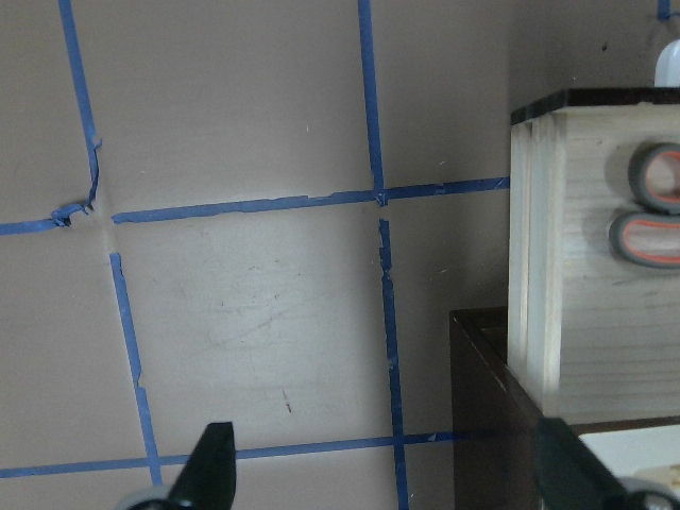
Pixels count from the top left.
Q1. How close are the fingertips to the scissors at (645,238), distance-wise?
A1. 25.2 cm

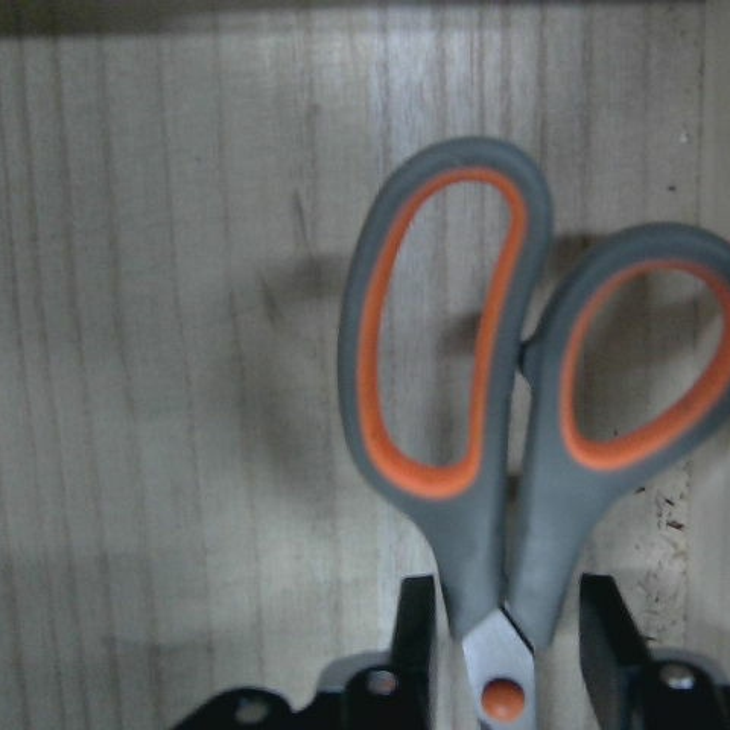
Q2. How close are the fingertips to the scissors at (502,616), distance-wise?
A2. 1.9 cm

